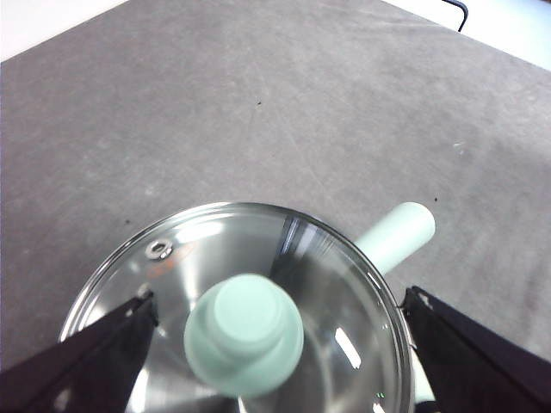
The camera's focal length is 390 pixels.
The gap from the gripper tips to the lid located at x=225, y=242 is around ten centimetres.
